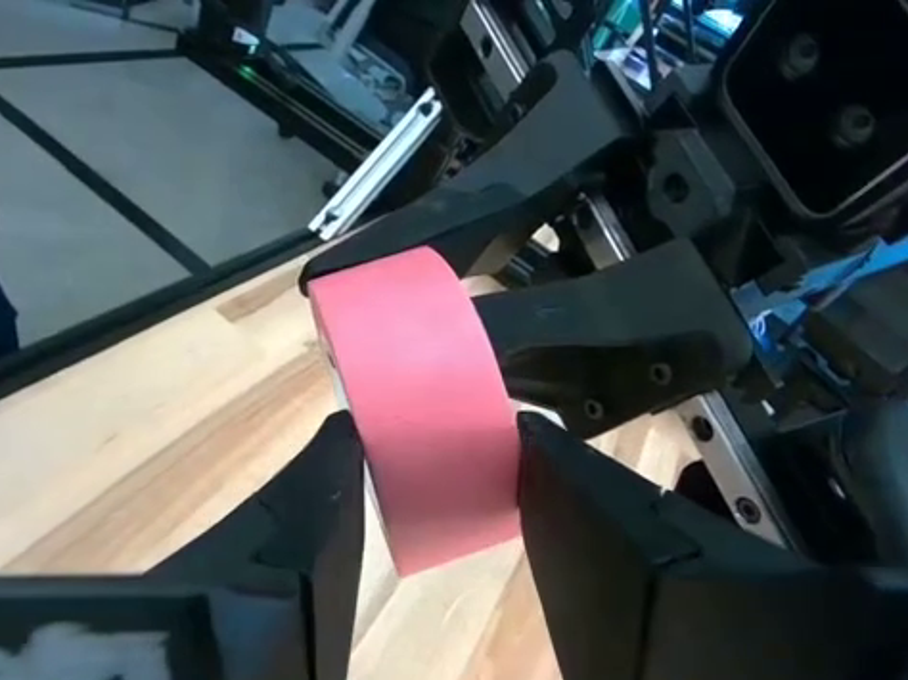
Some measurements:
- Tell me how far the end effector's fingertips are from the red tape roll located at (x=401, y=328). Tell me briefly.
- The separation between the fingertips and the red tape roll located at (x=401, y=328) measures 23 mm.
